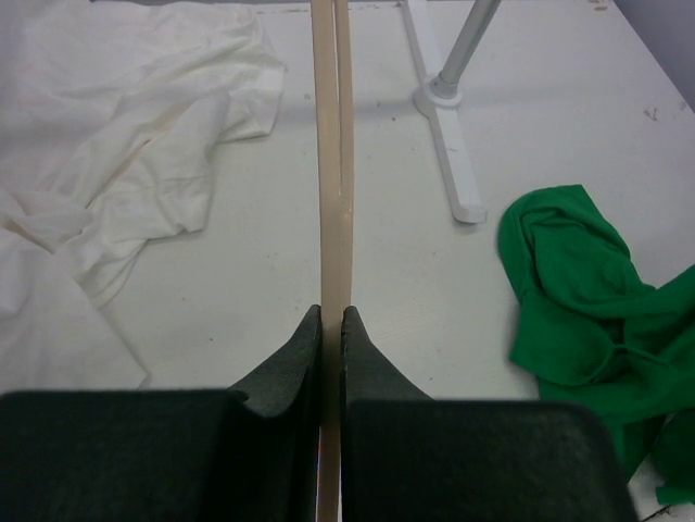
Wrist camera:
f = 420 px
Depth estimate for pixel <431, 318>, please. The distance from the camera to pixel <431, 318> comes out to 433 mm.
Estimate the camera's range to pixel <267, 160>. Pixel <267, 160> has a depth from the camera of 459 mm.
Which of pixel <133, 190> and pixel <169, 29> is at the greater distance from the camera? Between pixel <133, 190> and pixel <169, 29>, the one lying at greater depth is pixel <169, 29>.
Does pixel <307, 328> lie farther from the camera than pixel <37, 325>? No.
